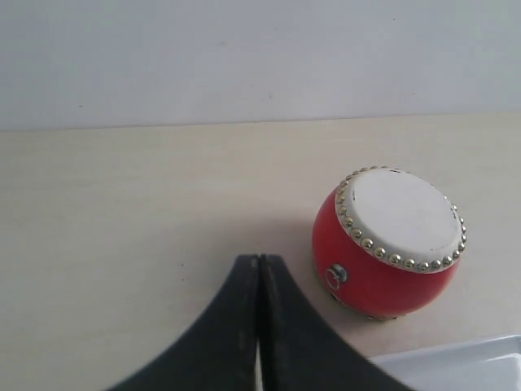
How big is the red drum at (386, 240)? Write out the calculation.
Actual size ≈ 15.1 cm
Edges: (353, 309), (418, 178)
Apparent size = √((418 - 353)² + (309 - 178)²) = 146 px
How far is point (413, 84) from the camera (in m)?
0.688
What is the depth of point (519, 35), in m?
0.677
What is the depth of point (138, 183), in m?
0.505
